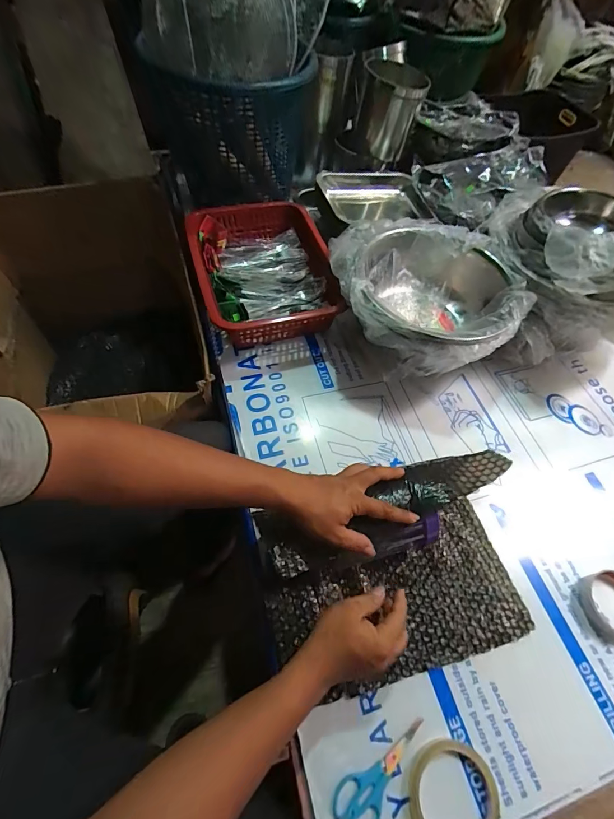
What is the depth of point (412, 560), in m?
0.401
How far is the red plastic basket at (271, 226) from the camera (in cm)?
73.1
